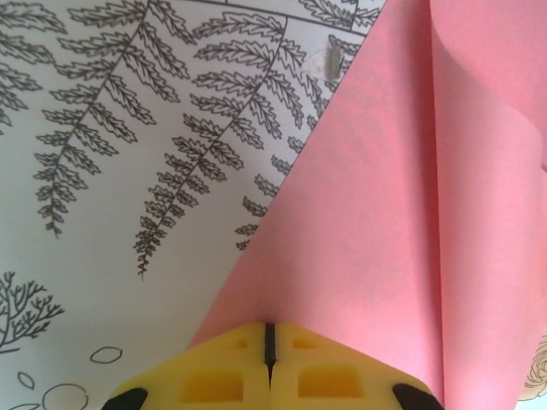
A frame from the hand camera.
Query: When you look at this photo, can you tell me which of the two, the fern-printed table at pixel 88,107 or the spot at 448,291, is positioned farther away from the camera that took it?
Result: The spot at 448,291 is more distant.
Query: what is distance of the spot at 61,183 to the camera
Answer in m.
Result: Roughly 0.07 m.
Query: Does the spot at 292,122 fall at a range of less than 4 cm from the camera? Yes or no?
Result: no
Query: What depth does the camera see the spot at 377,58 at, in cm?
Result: Maybe 8 cm.
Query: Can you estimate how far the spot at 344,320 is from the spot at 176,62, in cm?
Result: Close to 7 cm.
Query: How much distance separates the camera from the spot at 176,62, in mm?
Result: Roughly 69 mm from the viewpoint.
